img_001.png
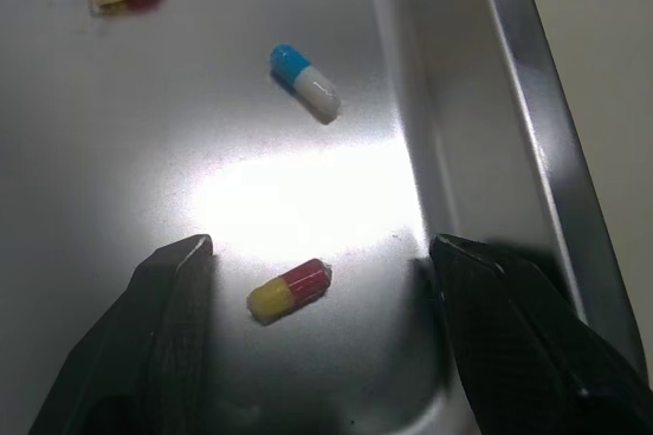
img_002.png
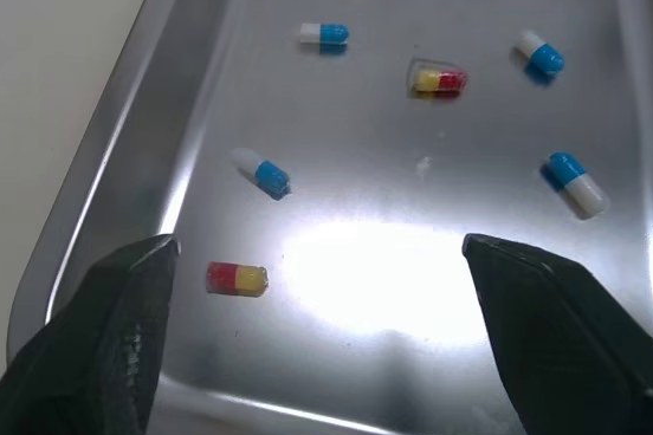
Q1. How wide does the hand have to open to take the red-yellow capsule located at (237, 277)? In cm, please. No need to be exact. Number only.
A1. 1

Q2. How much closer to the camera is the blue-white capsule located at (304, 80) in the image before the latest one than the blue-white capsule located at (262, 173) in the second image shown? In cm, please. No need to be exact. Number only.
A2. 5

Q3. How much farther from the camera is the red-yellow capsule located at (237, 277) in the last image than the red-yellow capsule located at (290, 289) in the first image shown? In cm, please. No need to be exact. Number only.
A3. 5

